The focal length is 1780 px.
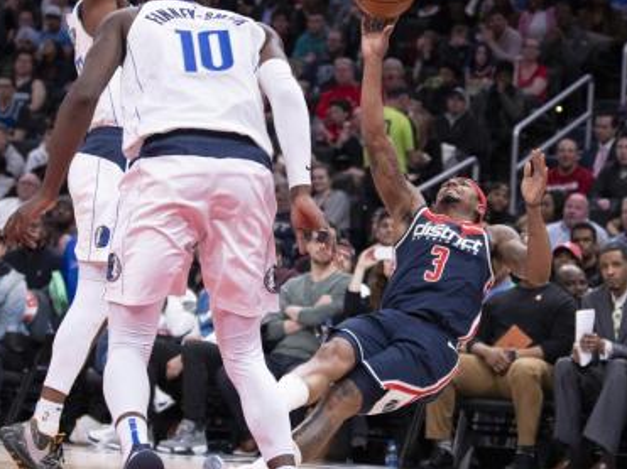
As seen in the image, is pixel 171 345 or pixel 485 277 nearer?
pixel 485 277

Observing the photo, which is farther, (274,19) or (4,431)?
(274,19)

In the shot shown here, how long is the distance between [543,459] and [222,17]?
6013 millimetres

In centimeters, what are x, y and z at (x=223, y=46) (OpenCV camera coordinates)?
(-30, -62, 588)

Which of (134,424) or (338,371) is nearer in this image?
(134,424)

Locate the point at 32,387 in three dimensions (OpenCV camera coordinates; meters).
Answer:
(-2.03, 1.11, 12.88)

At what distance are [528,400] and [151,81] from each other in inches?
226

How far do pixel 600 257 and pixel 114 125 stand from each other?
5146mm

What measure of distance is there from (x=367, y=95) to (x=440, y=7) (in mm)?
10266

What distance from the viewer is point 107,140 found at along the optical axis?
6.97m

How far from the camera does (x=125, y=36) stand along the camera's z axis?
5897mm

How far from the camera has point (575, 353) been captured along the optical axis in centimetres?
1100

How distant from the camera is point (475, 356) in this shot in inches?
449

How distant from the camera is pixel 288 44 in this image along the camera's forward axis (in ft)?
59.9

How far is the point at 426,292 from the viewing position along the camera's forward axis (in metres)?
7.67

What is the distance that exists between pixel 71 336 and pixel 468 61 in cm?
1099

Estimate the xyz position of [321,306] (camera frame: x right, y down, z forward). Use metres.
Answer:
(0.06, 0.48, 11.98)

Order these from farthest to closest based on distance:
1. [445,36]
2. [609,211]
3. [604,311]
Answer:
[445,36] > [609,211] > [604,311]

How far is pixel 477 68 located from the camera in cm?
1686

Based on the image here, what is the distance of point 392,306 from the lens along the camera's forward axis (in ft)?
25.3

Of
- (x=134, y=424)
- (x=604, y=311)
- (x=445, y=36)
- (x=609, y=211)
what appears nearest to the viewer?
(x=134, y=424)

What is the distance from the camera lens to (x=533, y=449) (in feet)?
36.4

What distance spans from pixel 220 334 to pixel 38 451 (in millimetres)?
1059
